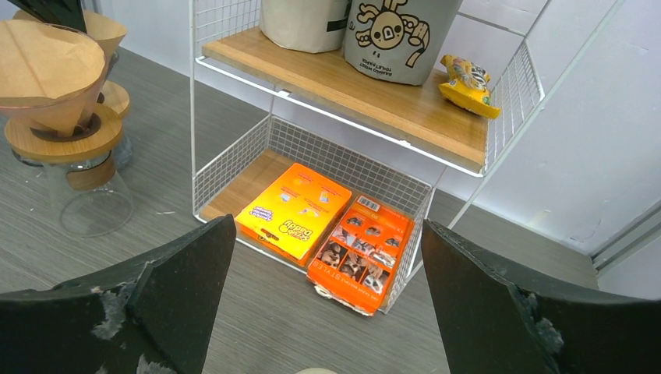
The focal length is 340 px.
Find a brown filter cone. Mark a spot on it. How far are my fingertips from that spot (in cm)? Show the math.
Where the fingertips would meet: pixel (325, 226), depth: about 14.9 cm
Brown filter cone: pixel (54, 60), depth: about 29.3 cm
Forward = object depth - fingertip depth = 29.3 - 14.9 = 14.4 cm
Right of the fingertips: about -24.1 cm
Down from the fingertips: about -12.9 cm
Total distance = sqrt(forward^2 + right^2 + down^2) = sqrt(14.4^2 + (-24.1)^2 + (-12.9)^2) = 30.9 cm
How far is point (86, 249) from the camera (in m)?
0.412
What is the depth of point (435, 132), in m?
0.308
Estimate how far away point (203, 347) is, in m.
0.117
